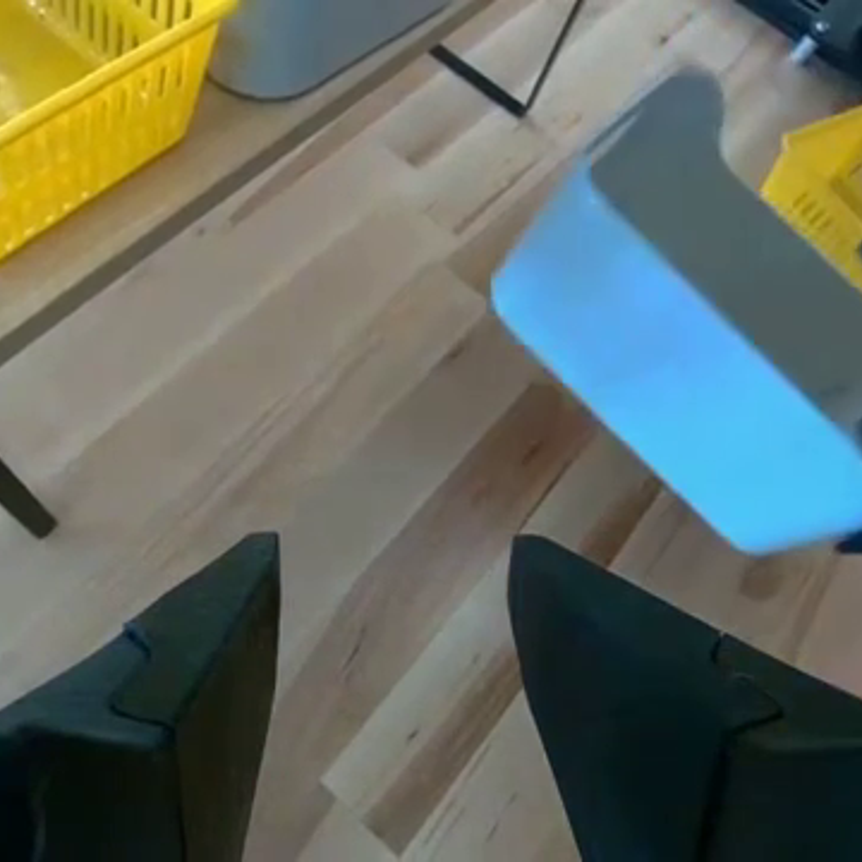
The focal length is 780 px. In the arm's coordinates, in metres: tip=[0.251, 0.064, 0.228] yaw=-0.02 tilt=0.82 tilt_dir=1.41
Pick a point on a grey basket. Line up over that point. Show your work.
Grey basket: pixel (693, 381)
Going straight down, the gripper lands at: (274, 737)
Error right in the image ≈ 0.150 m
Error up in the image ≈ 0.123 m
Image right, in the arm's axes = (cos(yaw), sin(yaw)) = (cos(-0.02), sin(-0.02)) = (1.000, -0.020)
Image up, in the arm's axes = (-sin(yaw), cos(yaw)) = (0.020, 1.000)
Move = error right × image right + error up × image up = 0.150 × (1.000, -0.020) + 0.123 × (0.020, 1.000) = (0.152, 0.120) m
Target = tip + move = (0.251, 0.064) + (0.152, 0.120) = (0.403, 0.184) m
Distance to move = √(0.152² + 0.120²) = 0.194 m
Lined up before the move (within 0.02 m)? 0.194 ≥ 0.02, so no
